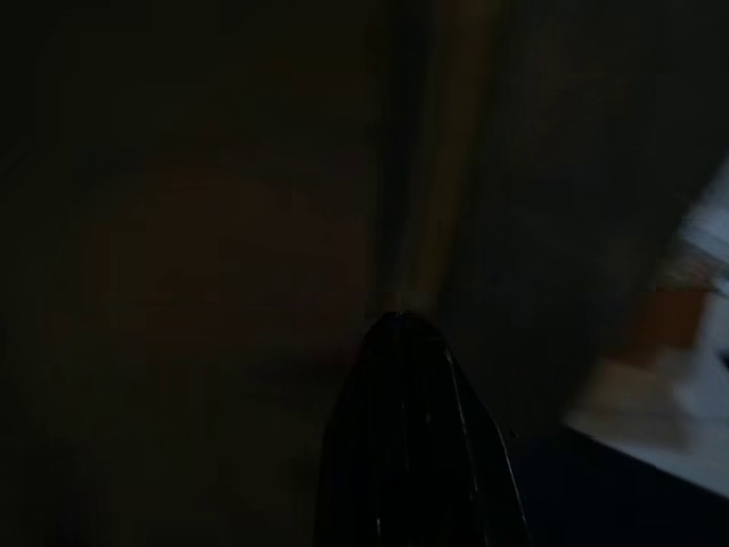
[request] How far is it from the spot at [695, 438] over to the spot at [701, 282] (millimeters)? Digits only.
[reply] 358
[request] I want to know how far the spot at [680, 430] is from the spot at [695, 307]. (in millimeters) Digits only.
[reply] 296
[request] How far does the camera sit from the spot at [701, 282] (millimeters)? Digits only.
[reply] 816
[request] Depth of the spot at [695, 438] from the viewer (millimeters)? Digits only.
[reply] 942
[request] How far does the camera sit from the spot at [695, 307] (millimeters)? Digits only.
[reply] 834
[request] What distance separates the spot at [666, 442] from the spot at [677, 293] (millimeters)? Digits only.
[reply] 328
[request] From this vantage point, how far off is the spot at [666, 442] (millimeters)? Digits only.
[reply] 927
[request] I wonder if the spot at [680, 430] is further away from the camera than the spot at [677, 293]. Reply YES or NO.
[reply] YES.
